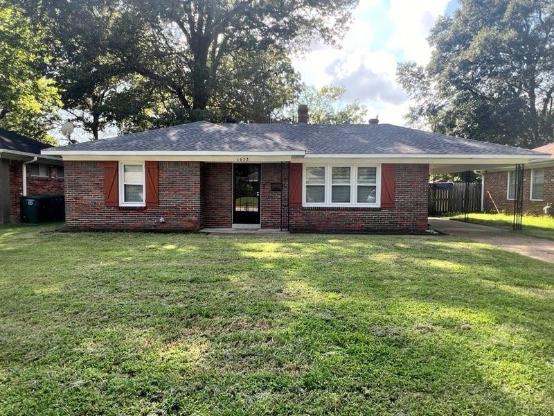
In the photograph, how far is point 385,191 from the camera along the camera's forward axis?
35.2 feet

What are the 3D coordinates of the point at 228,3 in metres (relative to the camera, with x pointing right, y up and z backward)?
(-2.77, 11.77, -19.78)

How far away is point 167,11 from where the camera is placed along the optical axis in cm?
1744

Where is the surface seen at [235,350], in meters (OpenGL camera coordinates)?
(-0.36, -1.23, -2.97)

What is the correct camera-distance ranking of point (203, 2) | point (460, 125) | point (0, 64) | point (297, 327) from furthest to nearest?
point (460, 125), point (203, 2), point (0, 64), point (297, 327)

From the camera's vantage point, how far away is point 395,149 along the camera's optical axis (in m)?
10.6

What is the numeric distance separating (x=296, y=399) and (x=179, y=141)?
10109 millimetres

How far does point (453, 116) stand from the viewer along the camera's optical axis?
2417 cm

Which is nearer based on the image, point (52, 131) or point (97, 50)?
point (97, 50)

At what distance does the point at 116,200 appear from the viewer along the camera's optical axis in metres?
10.7

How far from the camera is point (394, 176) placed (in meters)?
10.7

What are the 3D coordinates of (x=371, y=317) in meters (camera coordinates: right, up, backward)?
(1.00, -1.16, -3.66)

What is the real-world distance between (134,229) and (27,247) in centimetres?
324

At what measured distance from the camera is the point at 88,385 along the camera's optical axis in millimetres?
2463

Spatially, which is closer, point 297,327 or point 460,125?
point 297,327

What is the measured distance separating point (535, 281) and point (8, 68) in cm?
1988

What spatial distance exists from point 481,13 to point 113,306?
2995cm

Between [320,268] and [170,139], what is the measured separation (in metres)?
7.80

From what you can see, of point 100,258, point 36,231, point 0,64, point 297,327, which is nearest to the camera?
point 297,327

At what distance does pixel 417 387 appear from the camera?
2459mm

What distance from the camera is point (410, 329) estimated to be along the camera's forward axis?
3371mm

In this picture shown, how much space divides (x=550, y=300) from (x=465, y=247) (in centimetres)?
386
